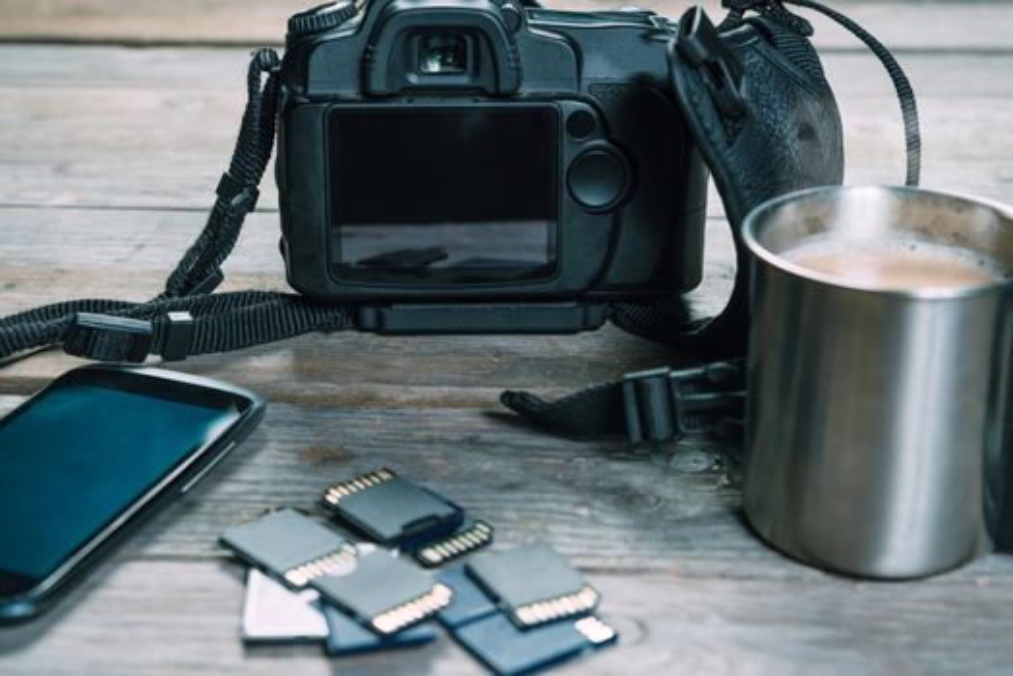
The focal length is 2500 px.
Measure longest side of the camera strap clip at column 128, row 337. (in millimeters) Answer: 33 millimetres.
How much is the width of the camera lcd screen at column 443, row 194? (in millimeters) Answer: 60 millimetres.
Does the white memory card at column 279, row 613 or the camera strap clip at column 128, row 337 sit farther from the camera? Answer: The camera strap clip.
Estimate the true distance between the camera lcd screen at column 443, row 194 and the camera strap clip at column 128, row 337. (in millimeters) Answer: 92 millimetres.
